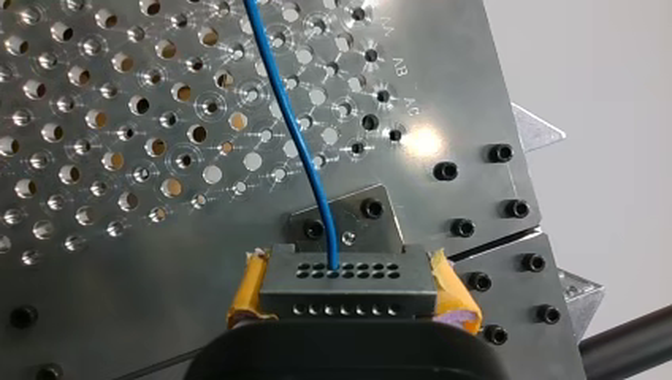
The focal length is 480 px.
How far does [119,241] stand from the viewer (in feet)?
0.734

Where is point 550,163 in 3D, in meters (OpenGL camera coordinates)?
(0.121, 0.023, -0.273)

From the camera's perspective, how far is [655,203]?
0.949 feet

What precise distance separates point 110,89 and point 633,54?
27.9cm

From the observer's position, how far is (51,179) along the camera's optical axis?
0.713 ft

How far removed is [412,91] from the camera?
0.235m

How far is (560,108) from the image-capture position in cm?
27.0

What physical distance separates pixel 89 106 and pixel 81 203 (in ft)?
0.145

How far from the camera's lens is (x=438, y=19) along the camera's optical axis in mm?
233

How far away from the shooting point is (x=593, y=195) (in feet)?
0.924

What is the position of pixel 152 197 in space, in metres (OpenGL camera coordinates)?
(-0.086, 0.003, -0.224)

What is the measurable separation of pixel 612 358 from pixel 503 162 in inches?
6.12

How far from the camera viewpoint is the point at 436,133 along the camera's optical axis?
23.9 centimetres

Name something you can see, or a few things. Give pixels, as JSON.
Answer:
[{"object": "connector", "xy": [349, 282]}]

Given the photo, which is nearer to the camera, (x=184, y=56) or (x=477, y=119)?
(x=184, y=56)

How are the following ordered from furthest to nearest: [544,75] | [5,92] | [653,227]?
[653,227], [544,75], [5,92]

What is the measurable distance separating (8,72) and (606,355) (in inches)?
14.06

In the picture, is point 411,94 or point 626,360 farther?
point 626,360
